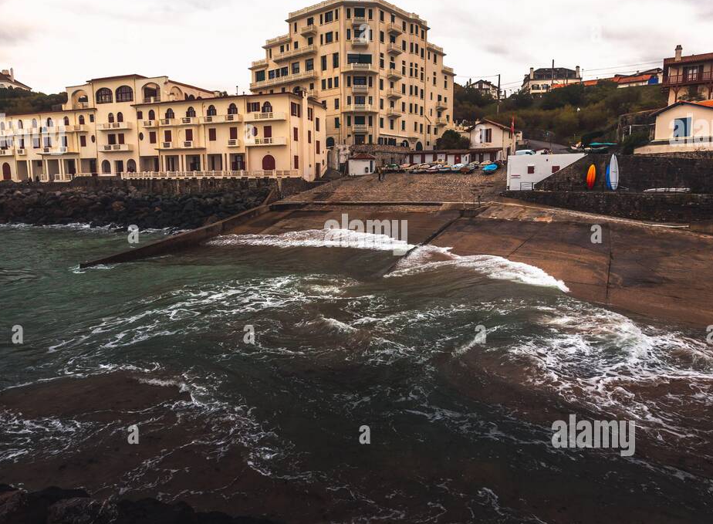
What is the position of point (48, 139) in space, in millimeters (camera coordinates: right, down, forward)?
(-36656, -14601, 58177)

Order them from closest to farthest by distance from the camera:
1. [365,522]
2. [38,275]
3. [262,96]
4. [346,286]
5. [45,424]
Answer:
[365,522]
[45,424]
[346,286]
[38,275]
[262,96]

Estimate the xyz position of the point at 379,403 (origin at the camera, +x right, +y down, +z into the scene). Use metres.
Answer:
(0.42, 2.61, 8.78)

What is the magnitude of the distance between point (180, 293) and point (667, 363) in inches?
593

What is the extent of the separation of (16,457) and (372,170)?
4648 centimetres

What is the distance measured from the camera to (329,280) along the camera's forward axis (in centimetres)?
1858

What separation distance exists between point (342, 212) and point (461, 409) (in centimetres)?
2604

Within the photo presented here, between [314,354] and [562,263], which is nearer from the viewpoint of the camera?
[314,354]

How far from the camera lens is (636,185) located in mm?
27741

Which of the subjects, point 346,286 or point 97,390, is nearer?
point 97,390

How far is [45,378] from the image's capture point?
406 inches

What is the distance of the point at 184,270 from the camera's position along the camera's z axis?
21.8 metres

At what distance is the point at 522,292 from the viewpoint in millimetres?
15498

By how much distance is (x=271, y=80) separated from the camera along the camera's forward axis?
66.6 meters

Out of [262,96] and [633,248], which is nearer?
[633,248]

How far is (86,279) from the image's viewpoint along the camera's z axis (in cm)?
2033

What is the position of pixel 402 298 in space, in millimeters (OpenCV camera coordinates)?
(1499, 1187, 15540)

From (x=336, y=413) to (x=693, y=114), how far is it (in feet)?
120

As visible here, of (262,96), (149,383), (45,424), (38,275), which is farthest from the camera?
(262,96)

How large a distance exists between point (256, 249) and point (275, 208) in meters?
11.7

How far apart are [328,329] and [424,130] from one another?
60715 mm

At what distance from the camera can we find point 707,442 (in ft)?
23.6

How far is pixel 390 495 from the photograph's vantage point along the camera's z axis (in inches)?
247
